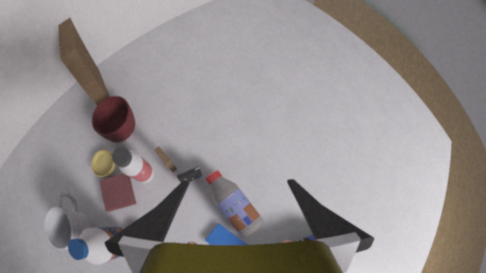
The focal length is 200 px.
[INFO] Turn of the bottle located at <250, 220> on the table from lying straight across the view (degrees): 52
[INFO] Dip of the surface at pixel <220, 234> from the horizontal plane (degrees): 0
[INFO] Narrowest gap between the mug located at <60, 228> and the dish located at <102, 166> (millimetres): 70
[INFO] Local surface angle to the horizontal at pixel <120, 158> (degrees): 0
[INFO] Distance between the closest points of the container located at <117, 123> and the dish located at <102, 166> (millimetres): 22
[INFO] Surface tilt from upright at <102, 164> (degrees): 90
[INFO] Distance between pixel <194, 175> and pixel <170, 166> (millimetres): 47
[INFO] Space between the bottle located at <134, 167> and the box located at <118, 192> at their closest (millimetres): 13
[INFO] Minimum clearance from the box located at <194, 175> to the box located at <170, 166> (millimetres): 23
